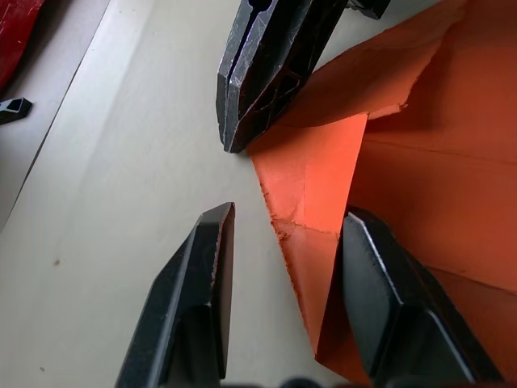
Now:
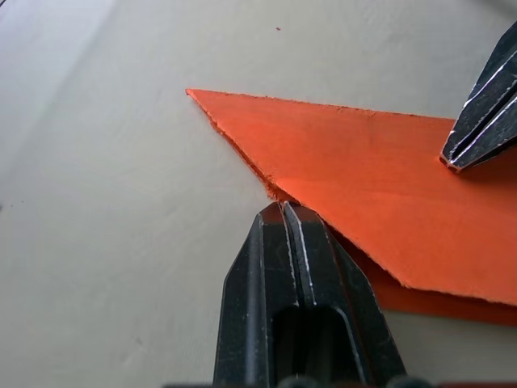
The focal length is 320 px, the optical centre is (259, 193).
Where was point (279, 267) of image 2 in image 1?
on the gripper
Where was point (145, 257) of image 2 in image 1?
[145, 277]
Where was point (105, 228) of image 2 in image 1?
[119, 261]
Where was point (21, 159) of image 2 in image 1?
[69, 223]
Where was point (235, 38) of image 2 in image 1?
[199, 82]
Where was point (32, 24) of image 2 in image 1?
[70, 122]
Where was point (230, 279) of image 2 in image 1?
on the gripper
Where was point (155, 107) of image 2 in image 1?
[146, 159]
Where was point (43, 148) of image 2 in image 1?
[80, 211]
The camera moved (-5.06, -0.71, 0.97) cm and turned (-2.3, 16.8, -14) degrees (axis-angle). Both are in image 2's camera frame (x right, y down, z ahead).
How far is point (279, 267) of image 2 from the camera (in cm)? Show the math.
Match in image 1: it moves with the camera, so can't triangulate
Depth ≈ 6.3 cm
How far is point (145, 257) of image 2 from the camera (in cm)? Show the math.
Match in image 1: (145, 277)
Lens distortion: small
With the camera's turn undone = (145, 277) rotated by (2.3, -16.8, 14) degrees = (6, 229)
Parallax in x = 6 - 145 = -139 px
Pixels from centre = 6 - 259 = -253 px
Depth = (focal length · move right - pixels from centre · move ahead) / parallax = (320 · (-5.06) - (-253) · 0.97) / (-139) = (-1619.2 - (-245.41)) / (-139) = -1373.79 / (-139) = 9.9 cm
